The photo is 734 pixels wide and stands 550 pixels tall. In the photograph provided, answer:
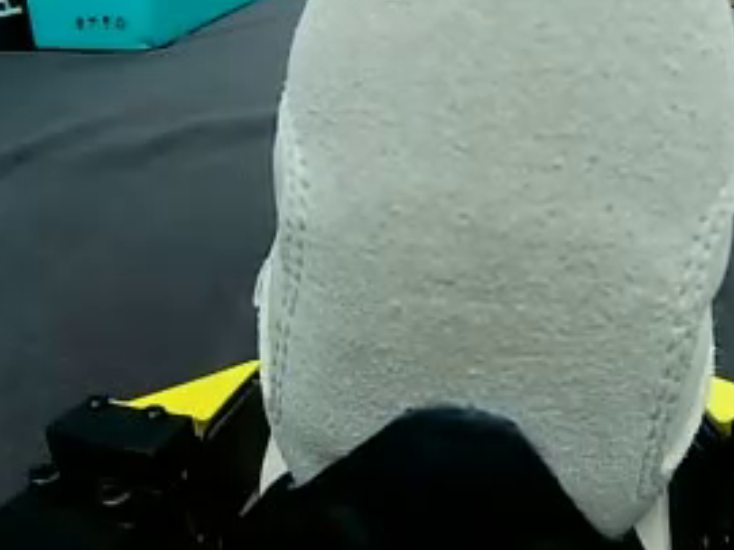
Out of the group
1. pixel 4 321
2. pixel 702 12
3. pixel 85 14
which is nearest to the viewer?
pixel 702 12

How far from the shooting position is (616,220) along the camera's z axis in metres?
0.058

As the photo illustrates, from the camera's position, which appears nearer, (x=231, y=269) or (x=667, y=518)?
(x=667, y=518)

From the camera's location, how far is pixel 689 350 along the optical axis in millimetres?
61

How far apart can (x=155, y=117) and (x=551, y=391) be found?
0.280 metres

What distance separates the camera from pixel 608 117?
0.183 ft

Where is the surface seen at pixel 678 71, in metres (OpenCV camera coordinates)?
(0.034, -0.022, 0.053)

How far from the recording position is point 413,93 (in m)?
0.061

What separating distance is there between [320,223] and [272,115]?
242mm

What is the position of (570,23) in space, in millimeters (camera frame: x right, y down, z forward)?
(21, -27, 54)

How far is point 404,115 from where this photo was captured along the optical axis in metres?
0.061

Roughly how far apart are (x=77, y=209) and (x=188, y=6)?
283 mm

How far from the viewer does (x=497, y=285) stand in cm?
6.2

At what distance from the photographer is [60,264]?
0.185 metres

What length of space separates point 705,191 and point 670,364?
0.069 ft

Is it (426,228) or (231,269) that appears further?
(231,269)

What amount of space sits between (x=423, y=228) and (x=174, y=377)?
110mm

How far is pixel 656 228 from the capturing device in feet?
0.189

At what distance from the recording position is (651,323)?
0.196 feet

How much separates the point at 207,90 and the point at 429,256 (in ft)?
0.973

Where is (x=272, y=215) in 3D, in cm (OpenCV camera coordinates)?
(-3.6, -2.2, 21.6)

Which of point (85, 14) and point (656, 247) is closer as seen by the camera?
point (656, 247)

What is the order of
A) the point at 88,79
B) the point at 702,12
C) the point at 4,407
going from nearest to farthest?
the point at 702,12 → the point at 4,407 → the point at 88,79
